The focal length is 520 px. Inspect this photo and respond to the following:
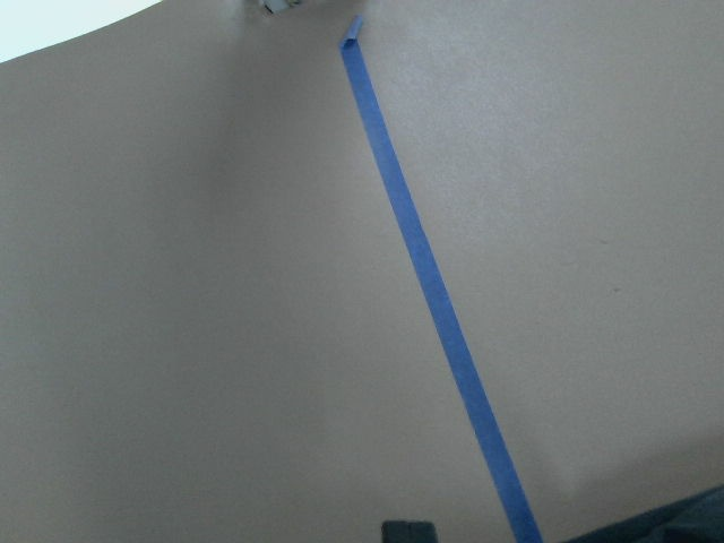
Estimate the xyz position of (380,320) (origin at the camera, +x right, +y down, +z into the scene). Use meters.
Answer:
(0.008, 0.022, 0.230)

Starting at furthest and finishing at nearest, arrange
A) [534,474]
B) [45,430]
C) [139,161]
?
[139,161] → [45,430] → [534,474]

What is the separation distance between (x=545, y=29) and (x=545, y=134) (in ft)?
0.19

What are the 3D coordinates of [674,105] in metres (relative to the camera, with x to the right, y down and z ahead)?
(0.145, -0.076, 0.243)

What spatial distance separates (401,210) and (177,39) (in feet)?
0.50

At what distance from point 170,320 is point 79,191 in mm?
83

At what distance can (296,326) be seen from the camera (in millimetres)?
232

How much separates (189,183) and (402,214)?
4.10 inches

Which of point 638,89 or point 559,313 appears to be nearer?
point 559,313

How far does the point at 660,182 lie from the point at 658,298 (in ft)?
0.17

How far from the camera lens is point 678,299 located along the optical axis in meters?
0.22

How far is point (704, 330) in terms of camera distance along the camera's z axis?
21.8cm

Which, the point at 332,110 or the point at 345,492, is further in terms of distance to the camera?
the point at 332,110

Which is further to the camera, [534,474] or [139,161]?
[139,161]

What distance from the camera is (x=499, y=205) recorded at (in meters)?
0.24

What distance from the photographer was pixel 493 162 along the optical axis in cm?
24.4

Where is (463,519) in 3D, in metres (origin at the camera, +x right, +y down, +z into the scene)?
(0.040, 0.100, 0.208)

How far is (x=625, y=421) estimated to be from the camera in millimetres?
212

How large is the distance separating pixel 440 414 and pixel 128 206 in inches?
6.91

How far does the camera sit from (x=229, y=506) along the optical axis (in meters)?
0.22

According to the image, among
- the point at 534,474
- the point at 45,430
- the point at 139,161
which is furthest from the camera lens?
the point at 139,161

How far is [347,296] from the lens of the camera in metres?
0.23

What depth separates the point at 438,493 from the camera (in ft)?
0.69
